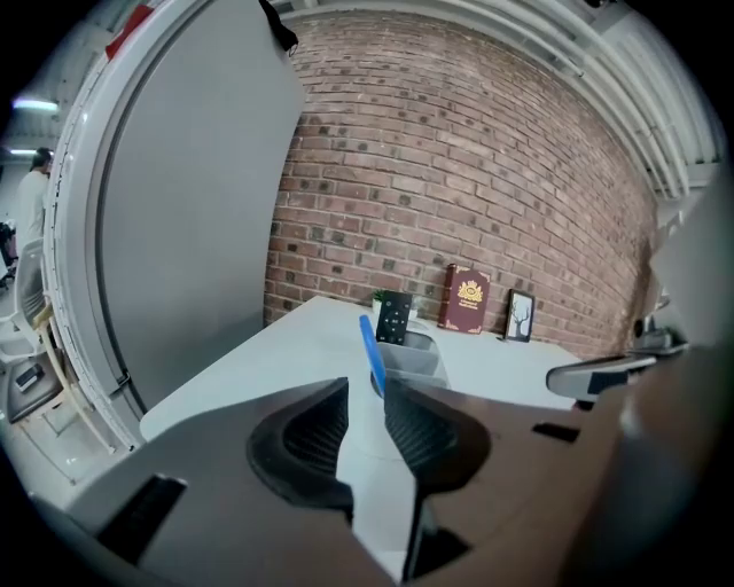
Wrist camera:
> Who's farther from the camera here, the surface at (336, 373) or the surface at (422, 318)? Reply in plain English.
Of the surface at (336, 373) and the surface at (422, 318), the one sitting further away is the surface at (422, 318).
> How far from the camera would you say the surface at (382, 278) is? Reply in plain English.
The distance between the lens and the surface at (382, 278) is 62.9 centimetres.
> How far would I have to move to get from the surface at (382, 278) to the surface at (398, 156) in a straight line? Reply in plain English.
A straight line from the surface at (382, 278) to the surface at (398, 156) would be 45.6 centimetres long.
> How much distance separates the camera from the surface at (398, 156)? Reply in plain English.
The distance from the camera to the surface at (398, 156) comes out to 52.6 centimetres.
> If I'm looking through this camera, how far away is the surface at (400, 266)? Reply in plain English.
The range from the camera to the surface at (400, 266) is 61.5 centimetres.
> Checking: how far is the surface at (336, 373) from the surface at (422, 318)? Reply in plain English.
The straight-line distance between the surface at (336, 373) and the surface at (422, 318) is 46.5 centimetres.
> How far off is the surface at (470, 319) from whoever took this picture? Reply in plain English.
The depth of the surface at (470, 319) is 55.0 centimetres.
> What distance is the surface at (311, 250) from the camera at? Reply in plain English.
The surface at (311, 250) lies at roughly 62.3 centimetres from the camera.
